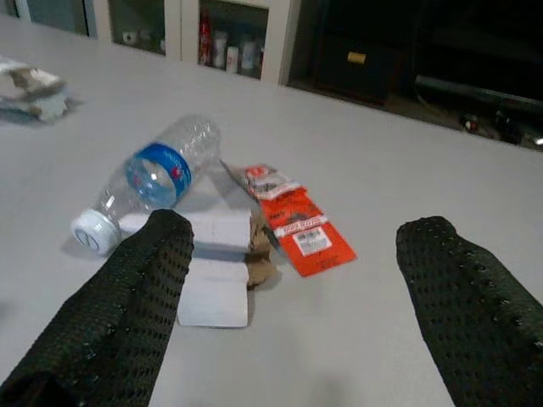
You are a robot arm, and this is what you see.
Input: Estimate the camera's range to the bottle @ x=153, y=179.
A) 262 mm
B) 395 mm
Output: A
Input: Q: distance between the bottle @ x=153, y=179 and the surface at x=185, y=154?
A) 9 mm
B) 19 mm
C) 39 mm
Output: C
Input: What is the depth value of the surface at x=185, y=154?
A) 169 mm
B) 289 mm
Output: B
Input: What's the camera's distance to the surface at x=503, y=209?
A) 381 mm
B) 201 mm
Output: A
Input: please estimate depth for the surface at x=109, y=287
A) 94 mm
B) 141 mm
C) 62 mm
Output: C
